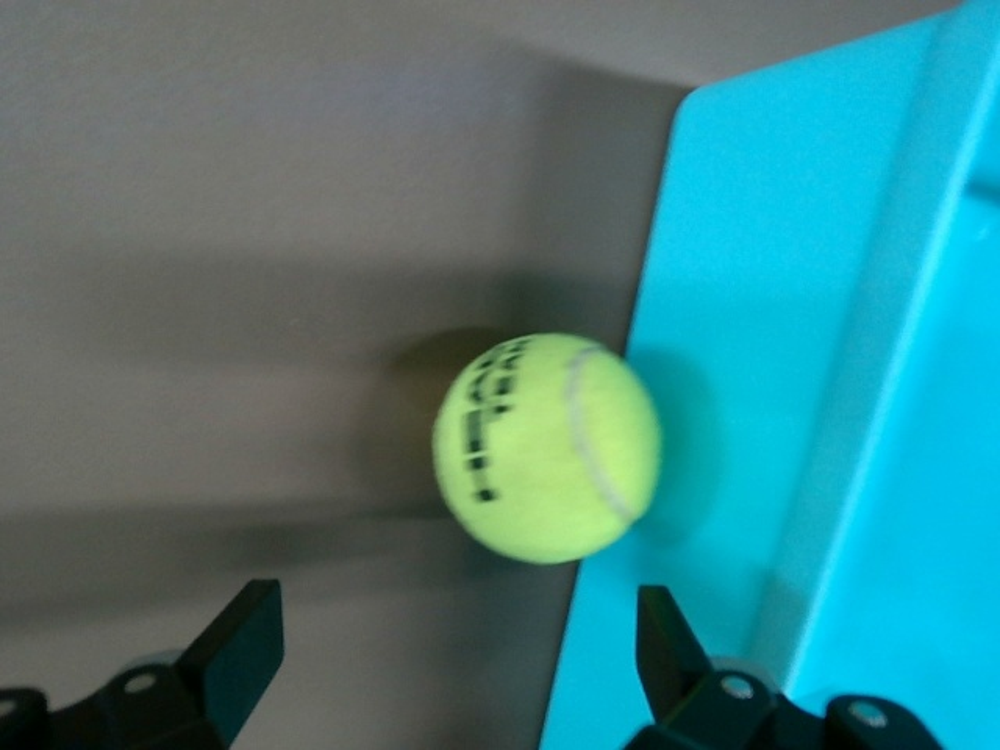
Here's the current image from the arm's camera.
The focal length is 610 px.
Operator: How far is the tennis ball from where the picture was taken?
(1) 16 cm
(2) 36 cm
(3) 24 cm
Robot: 1
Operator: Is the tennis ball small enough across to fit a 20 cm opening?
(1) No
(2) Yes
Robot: 2
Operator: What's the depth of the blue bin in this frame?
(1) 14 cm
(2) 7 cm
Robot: 1
